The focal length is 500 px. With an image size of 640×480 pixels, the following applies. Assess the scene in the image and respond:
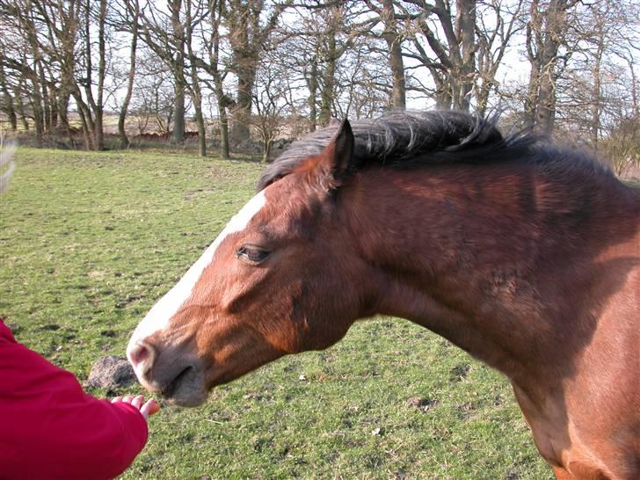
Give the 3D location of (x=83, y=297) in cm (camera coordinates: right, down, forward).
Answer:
(-316, 77, 666)

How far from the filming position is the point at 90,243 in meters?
9.64

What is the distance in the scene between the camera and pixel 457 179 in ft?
6.82

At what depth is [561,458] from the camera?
6.87 feet

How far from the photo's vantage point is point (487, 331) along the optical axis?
6.73 feet

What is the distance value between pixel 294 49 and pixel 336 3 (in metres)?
2.47

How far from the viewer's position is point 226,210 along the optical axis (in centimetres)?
1327

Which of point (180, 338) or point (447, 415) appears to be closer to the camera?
point (180, 338)

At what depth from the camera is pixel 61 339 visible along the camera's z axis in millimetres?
5324

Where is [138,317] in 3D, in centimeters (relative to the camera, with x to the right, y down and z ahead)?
(-220, 94, 604)

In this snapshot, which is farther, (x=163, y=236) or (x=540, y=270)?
(x=163, y=236)

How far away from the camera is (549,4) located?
1609 cm

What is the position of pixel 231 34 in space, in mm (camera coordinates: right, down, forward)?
(-4014, -9326, 22688)

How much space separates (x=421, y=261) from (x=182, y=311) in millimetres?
1024

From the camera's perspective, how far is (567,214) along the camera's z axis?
199cm

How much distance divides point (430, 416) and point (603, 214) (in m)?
2.63

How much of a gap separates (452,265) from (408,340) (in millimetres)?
3972

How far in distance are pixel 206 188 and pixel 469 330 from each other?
51.3 feet

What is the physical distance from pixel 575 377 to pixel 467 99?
15.7 metres

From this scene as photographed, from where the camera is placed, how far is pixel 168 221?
1192 cm

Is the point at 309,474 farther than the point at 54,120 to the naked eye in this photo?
No

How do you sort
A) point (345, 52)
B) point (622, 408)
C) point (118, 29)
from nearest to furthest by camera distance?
point (622, 408)
point (345, 52)
point (118, 29)

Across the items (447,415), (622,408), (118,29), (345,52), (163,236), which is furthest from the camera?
(118,29)
